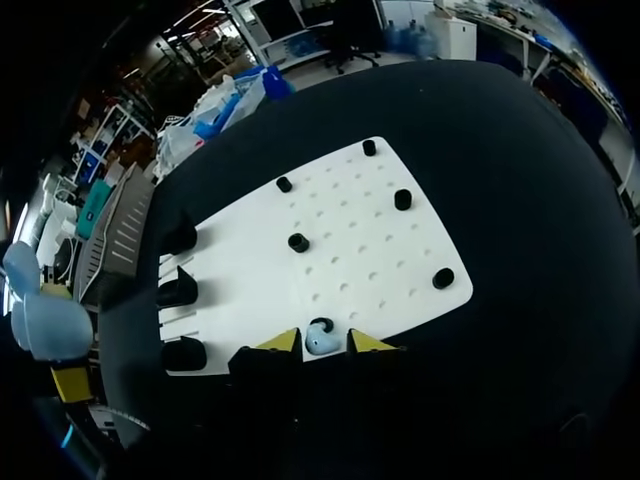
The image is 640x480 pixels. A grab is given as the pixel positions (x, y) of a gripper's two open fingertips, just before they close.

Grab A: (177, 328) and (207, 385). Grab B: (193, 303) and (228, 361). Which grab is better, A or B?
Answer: A

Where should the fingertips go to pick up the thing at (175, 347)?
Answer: [[185, 330], [196, 382]]

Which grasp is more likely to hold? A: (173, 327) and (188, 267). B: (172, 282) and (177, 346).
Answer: A

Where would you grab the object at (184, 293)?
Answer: [[183, 265], [189, 325]]

